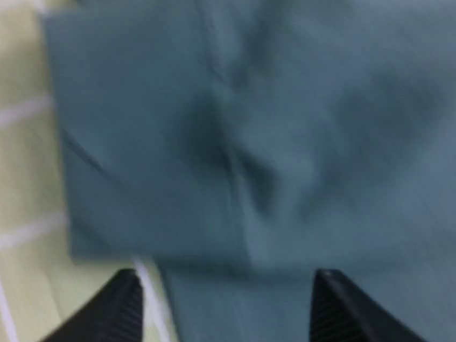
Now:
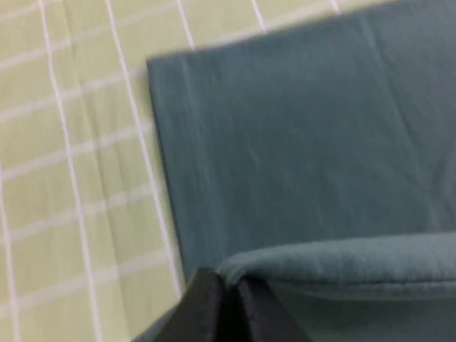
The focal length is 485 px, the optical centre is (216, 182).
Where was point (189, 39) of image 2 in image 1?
out of view
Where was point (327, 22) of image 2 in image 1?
out of view
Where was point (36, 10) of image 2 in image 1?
out of view
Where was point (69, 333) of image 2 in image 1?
out of view
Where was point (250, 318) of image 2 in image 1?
on the gripper
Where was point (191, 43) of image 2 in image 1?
out of view
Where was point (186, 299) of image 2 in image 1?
on the gripper
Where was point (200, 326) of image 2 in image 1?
on the gripper
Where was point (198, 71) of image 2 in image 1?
out of view
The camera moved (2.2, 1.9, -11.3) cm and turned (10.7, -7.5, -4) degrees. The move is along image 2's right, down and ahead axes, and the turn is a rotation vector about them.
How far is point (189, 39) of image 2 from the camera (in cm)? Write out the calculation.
Same point in image 1: out of view, so can't triangulate
Estimated depth ≈ 32.0 cm
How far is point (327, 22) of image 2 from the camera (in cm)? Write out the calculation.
Same point in image 1: out of view, so can't triangulate
Estimated depth ≈ 30.7 cm
